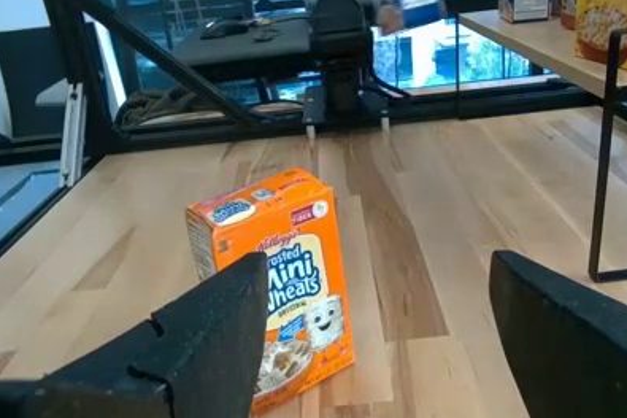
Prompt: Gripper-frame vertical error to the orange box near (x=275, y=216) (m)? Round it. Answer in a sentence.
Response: Move the gripper 0.06 m down.

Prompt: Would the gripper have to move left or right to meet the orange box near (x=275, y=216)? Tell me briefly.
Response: Left!

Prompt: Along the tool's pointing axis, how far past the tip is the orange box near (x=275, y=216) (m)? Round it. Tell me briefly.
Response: 0.15 m more.

